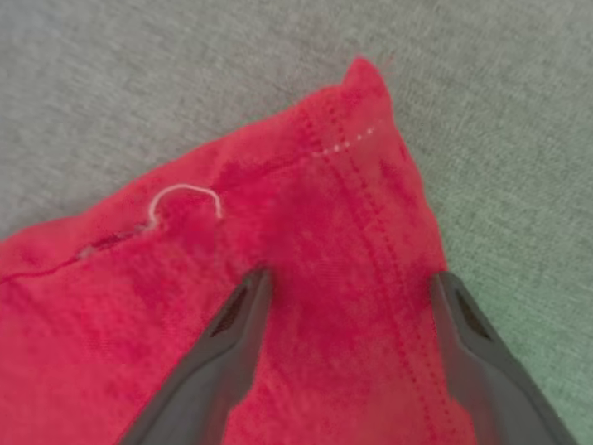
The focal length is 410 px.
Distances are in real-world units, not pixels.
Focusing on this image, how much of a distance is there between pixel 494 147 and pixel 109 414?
0.13 m

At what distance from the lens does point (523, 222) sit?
0.345 ft

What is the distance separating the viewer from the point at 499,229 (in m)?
0.11

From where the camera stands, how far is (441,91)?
0.10 metres

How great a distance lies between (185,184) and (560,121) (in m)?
0.10

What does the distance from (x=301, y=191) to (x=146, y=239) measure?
0.04 m

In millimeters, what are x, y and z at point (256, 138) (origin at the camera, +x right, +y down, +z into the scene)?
(-10, -22, 108)

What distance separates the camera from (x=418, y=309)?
0.11 metres

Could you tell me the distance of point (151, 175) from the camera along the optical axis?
114 millimetres

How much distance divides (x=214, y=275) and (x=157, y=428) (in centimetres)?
5.4

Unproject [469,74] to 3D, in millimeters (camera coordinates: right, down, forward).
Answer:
(47, -40, 104)

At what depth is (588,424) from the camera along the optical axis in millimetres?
108

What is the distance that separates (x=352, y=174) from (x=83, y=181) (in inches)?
2.91

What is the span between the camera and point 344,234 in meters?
0.11

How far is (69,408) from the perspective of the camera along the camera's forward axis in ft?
0.42

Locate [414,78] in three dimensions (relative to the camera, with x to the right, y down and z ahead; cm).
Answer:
(3.2, -3.9, 10.5)

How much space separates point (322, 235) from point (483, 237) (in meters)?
0.04

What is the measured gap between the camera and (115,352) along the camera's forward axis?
123 millimetres
